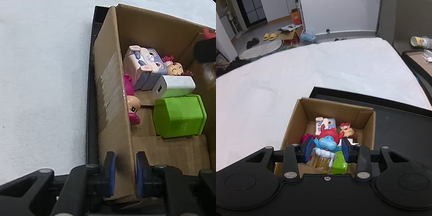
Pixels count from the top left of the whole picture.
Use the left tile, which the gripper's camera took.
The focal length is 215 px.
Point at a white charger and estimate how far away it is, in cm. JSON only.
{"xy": [176, 86], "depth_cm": 26.0}
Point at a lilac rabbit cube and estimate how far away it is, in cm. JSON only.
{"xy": [143, 60], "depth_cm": 26.3}
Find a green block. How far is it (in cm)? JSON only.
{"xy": [179, 116], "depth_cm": 23.9}
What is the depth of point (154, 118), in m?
0.264
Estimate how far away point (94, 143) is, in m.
0.229
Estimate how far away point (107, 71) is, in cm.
20.1
